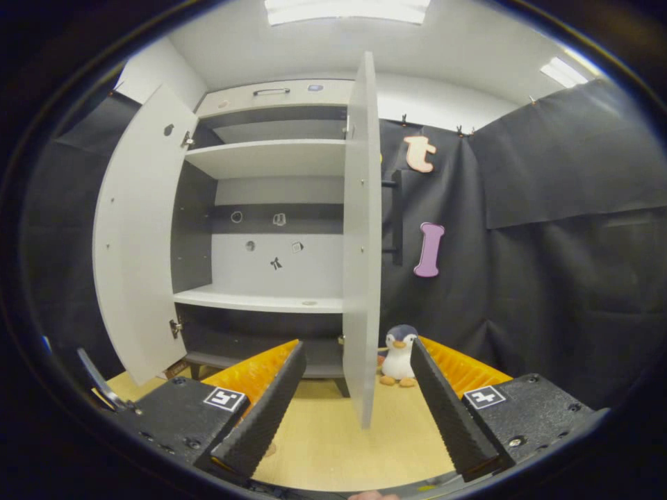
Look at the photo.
Operator: Which lies at a shorter distance from the camera: point column 396, row 319 or the plush penguin near column 399, row 354?
Robot: plush penguin near column 399, row 354
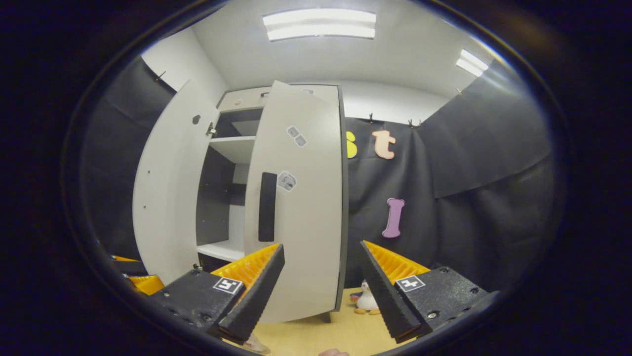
Operator: Which lies at a shorter distance from the camera: point column 211, row 155 or point column 409, row 149?
Robot: point column 211, row 155
